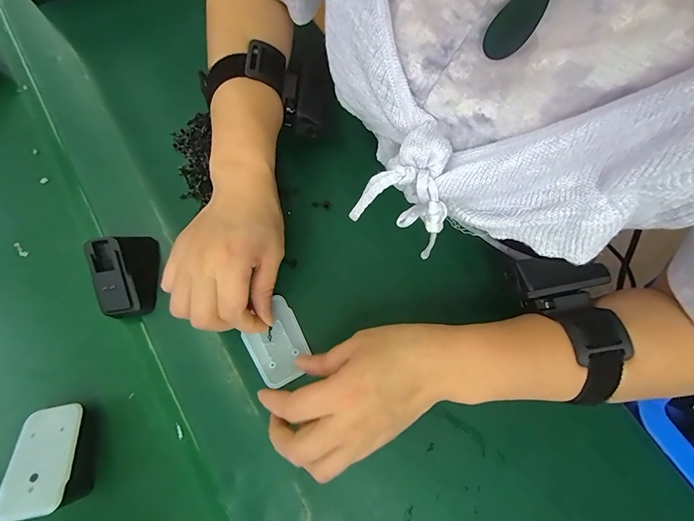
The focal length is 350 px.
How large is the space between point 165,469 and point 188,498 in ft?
0.092

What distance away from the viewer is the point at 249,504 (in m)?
0.256

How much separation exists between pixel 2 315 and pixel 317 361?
27.7cm

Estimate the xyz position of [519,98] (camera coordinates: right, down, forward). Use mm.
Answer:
(80, -75, 163)

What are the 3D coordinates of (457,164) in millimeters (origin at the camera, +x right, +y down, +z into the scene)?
(59, -51, 187)

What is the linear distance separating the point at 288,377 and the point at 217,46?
0.924ft

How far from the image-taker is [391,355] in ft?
0.728

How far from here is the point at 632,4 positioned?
0.423 feet

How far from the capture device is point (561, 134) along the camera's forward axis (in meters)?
0.149

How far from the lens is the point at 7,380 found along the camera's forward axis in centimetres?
28.8

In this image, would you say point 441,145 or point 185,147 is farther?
point 185,147

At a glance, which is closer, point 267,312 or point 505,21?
point 505,21

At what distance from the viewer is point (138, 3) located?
0.416m

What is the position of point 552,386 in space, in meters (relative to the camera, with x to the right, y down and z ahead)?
(0.133, 0.082, 0.227)

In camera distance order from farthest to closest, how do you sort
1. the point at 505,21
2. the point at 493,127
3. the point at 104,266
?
the point at 104,266
the point at 493,127
the point at 505,21

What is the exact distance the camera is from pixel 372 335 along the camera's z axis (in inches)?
9.60

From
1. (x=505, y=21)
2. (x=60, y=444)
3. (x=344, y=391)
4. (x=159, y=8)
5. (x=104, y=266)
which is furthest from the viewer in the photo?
(x=159, y=8)

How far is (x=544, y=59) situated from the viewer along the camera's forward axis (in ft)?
0.483

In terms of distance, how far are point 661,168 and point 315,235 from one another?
0.245 m

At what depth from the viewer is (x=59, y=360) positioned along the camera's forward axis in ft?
0.962

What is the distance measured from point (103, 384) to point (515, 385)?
0.314m

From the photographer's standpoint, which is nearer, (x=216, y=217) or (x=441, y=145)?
(x=441, y=145)

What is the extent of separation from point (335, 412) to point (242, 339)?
0.364 feet
